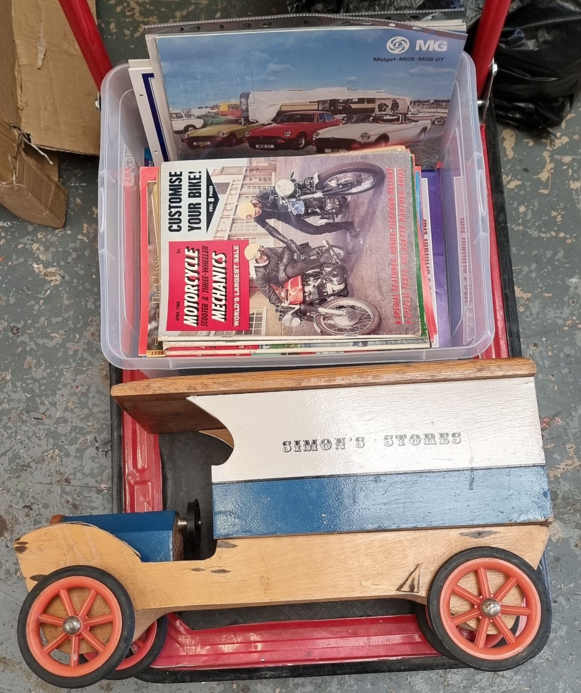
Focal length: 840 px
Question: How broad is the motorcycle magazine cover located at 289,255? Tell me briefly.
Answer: roughly 20.7 centimeters

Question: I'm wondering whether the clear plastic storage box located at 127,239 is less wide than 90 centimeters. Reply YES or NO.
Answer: YES

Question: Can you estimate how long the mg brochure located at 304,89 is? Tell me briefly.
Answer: 30.3 centimeters or so.

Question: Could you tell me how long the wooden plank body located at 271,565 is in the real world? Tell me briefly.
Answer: About 46.9 centimeters.

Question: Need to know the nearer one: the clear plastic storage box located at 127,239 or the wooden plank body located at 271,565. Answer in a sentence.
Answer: The closer one is the wooden plank body.

